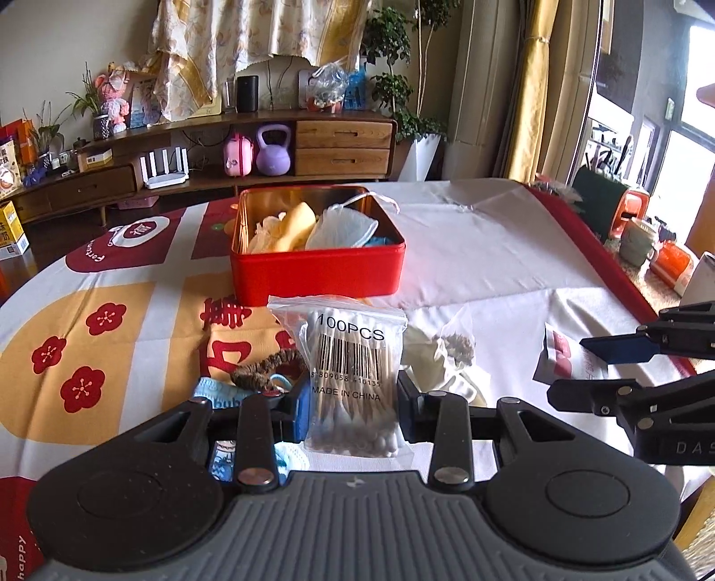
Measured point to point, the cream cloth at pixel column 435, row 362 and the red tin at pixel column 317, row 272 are 143 millimeters apart.
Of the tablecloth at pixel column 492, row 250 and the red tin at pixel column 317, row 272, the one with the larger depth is the tablecloth.
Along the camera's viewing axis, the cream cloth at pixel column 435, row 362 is 254 millimeters out.
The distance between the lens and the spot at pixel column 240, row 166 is 1486 millimeters.
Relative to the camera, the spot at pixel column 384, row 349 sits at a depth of 148 millimeters.
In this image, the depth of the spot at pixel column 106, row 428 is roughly 199 millimeters.
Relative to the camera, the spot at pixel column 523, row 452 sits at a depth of 62 millimeters.
